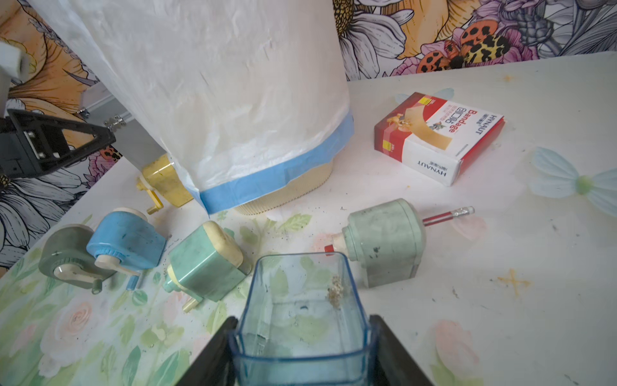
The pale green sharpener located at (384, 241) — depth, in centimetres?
19.1 centimetres

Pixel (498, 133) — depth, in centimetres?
29.7 centimetres

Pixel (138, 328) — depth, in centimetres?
30.0 centimetres

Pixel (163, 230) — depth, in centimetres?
39.8 centimetres

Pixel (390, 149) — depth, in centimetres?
34.0 centimetres

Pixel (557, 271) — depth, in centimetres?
21.5 centimetres

